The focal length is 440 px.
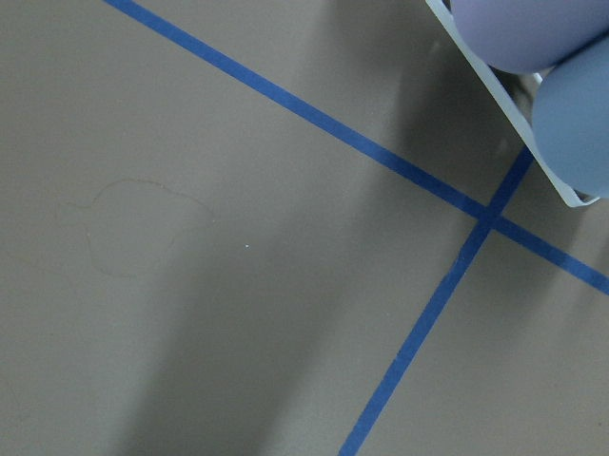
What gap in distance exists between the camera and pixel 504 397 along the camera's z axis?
10.95 inches

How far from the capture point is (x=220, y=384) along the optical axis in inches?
11.25

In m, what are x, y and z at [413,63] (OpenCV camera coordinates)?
(0.072, -0.109, 0.291)

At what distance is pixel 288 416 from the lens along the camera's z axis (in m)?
0.283

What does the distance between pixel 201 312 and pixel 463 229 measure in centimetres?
18.0

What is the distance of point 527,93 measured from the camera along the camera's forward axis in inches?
11.21

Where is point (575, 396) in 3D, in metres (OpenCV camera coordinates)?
(0.171, 0.108, 0.277)

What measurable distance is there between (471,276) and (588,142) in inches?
4.44

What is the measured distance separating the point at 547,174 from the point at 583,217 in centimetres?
3.6

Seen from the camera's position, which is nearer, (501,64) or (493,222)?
(501,64)

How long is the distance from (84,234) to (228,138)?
0.383 ft

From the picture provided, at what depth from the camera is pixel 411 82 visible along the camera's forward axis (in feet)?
0.953

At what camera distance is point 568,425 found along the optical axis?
0.276 metres

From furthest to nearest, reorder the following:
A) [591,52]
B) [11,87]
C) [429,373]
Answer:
1. [11,87]
2. [429,373]
3. [591,52]

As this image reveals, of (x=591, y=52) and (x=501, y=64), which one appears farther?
(x=501, y=64)

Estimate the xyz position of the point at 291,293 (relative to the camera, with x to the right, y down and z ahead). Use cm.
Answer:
(-0.9, 4.4, 28.7)

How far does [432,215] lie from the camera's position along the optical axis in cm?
28.6

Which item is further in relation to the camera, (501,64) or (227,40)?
(227,40)

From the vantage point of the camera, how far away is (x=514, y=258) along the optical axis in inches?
11.13

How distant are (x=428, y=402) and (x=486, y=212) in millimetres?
128

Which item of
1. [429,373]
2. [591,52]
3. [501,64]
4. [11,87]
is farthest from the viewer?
[11,87]

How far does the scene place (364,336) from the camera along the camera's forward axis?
28.4 cm

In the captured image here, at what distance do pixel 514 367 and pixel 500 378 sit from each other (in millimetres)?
11
